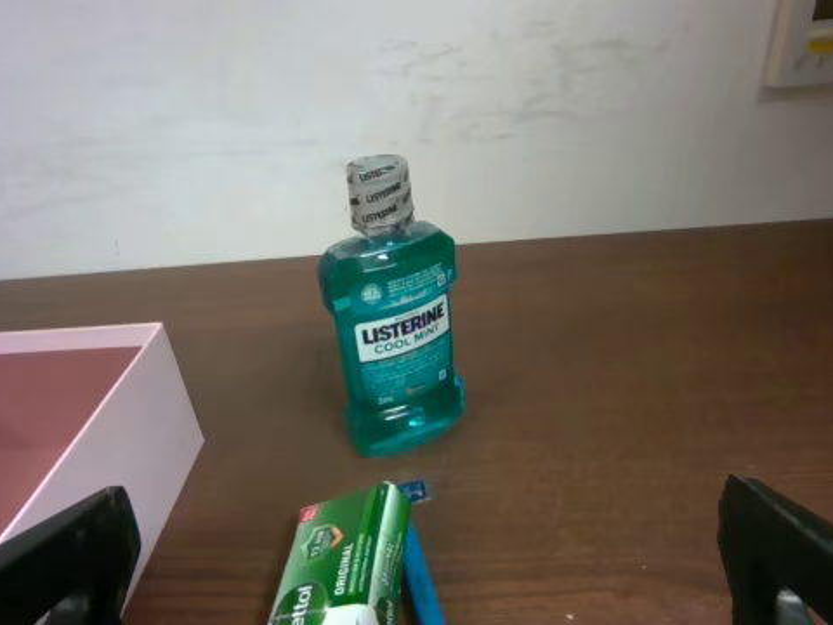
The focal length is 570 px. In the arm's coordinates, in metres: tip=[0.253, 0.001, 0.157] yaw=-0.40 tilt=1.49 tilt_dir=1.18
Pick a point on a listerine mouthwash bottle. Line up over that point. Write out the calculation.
Listerine mouthwash bottle: pixel (386, 269)
Spot straight below the gripper: below the image
Offset right in the image ≈ -0.016 m
Offset up in the image ≈ 0.197 m
Image right, in the arm's axes = (cos(yaw), sin(yaw)) = (cos(-0.40), sin(-0.40)) = (0.921, -0.389)
Image up, in the arm's axes = (-sin(yaw), cos(yaw)) = (0.389, 0.921)
Move = offset right × image right + offset up × image up = -0.016 × (0.921, -0.389) + 0.197 × (0.389, 0.921) = (0.062, 0.188) m
New position = tip + move = (0.253, 0.001) + (0.062, 0.188) = (0.315, 0.189) m
Distance to move = √(0.062² + 0.188²) = 0.198 m
Already lined up (within 0.02 m)? 0.198 ≥ 0.02, so no
